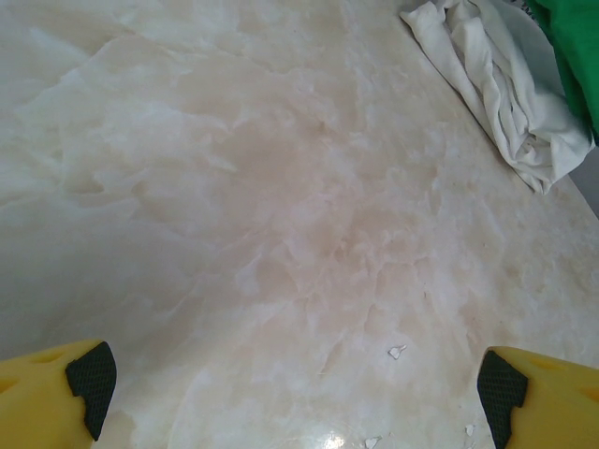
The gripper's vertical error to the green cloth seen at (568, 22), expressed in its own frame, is 9.3 cm up.
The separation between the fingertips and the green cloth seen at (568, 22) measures 39.2 cm.
